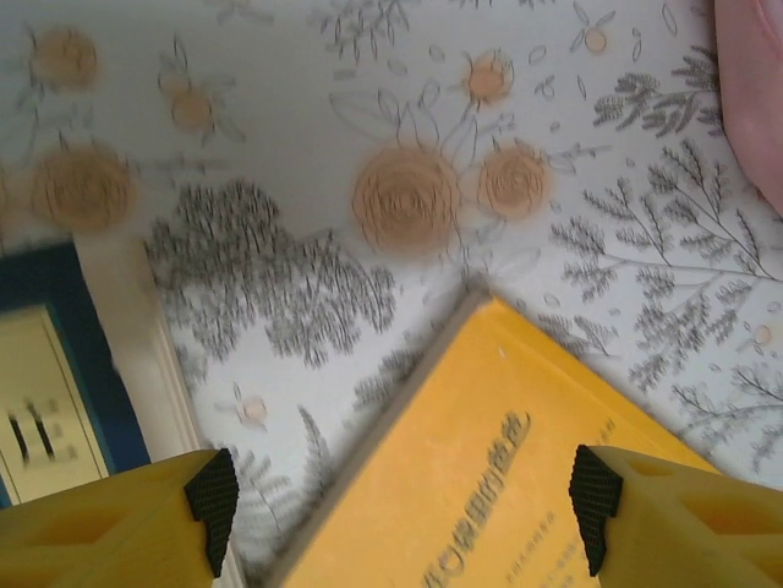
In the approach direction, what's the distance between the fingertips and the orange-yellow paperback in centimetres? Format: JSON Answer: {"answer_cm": 5.2}
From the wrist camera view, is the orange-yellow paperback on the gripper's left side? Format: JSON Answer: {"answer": false}
